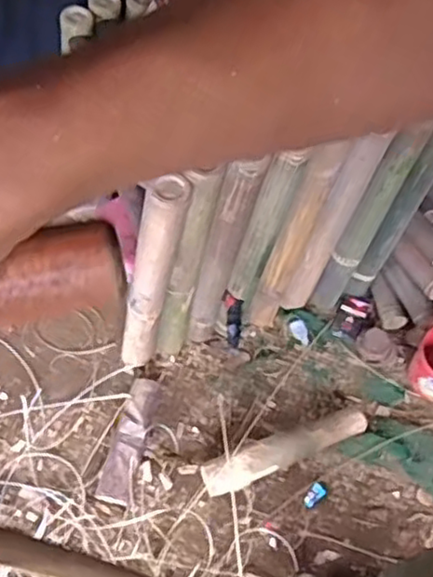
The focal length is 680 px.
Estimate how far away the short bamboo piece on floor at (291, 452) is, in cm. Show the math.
Edges: (204, 485), (362, 411)
Physical size: about 37.5 cm
Apparent size = sqrt((362 - 204)^2 + (485 - 411)^2) = 174 px
Distance from the camera = focal length * physical size / apparent size = 680 * 37.5 / 174 = 146.6 cm
